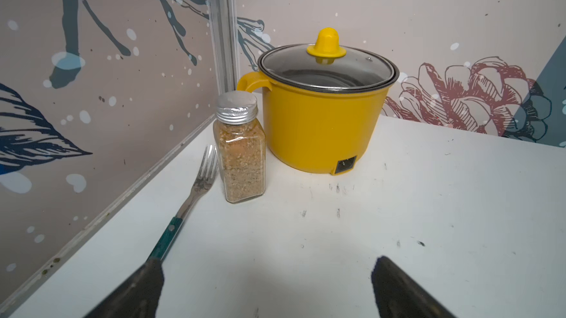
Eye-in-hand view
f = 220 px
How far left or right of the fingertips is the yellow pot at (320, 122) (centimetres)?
right 6.0cm

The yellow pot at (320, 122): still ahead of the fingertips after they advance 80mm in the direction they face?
yes

